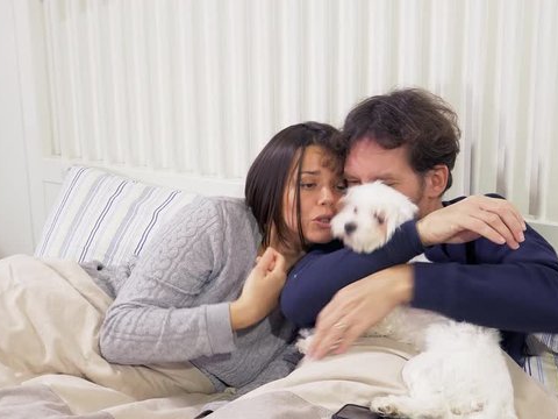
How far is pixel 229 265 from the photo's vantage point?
1.60m

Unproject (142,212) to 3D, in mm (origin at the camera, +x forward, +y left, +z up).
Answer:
(2099, 349, -7)

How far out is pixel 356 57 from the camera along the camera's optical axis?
1.96 metres

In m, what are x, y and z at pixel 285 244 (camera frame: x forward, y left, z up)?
(1.67, -0.01, -0.07)

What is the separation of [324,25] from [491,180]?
0.56 meters

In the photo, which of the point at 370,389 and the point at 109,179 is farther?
the point at 109,179

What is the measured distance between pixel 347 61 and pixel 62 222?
92 centimetres

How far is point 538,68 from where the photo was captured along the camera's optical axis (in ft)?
5.61

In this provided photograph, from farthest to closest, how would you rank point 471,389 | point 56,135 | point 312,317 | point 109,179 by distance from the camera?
1. point 56,135
2. point 109,179
3. point 312,317
4. point 471,389

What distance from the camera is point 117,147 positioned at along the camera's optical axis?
2.56 m

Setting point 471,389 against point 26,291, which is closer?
point 471,389

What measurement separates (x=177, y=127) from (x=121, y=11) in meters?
0.39

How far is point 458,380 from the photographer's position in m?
1.25

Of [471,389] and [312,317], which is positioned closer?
[471,389]

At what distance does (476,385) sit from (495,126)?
0.72 metres

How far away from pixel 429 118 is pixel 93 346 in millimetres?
780

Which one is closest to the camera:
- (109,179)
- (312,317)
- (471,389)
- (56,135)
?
(471,389)

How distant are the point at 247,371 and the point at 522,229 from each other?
60cm

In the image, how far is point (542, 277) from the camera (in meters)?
1.33

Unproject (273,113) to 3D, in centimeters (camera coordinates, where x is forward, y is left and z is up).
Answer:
(216, 1, 25)

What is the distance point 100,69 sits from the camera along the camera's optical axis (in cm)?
252

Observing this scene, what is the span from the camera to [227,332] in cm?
149

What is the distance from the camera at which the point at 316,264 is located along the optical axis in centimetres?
148
